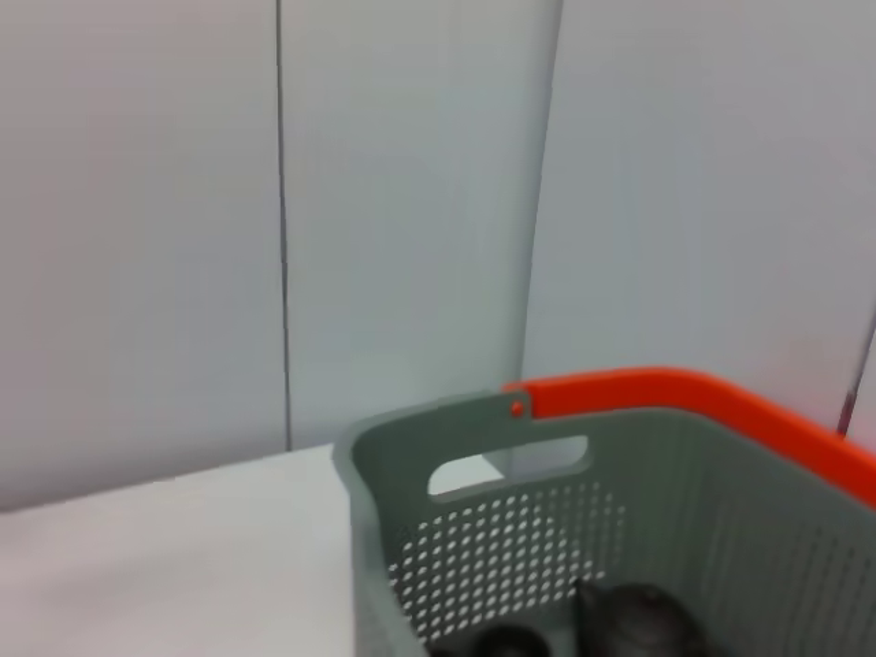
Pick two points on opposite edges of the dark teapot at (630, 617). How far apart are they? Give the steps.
Real size ≈ 6.9 cm
Endpoints: (576, 617), (691, 617)
Size in the image = 691 − 576 = 115 px
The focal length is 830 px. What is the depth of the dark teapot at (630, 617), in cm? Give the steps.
Distance from the camera = focal length × real size ÷ size in the image = 830 × 6.9 ÷ 115 = 49.8 cm
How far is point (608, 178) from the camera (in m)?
0.667
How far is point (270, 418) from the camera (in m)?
0.735
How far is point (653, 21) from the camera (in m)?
0.599
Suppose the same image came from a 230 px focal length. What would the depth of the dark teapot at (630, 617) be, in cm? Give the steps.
Distance from the camera = focal length × real size ÷ size in the image = 230 × 6.9 ÷ 115 = 13.8 cm
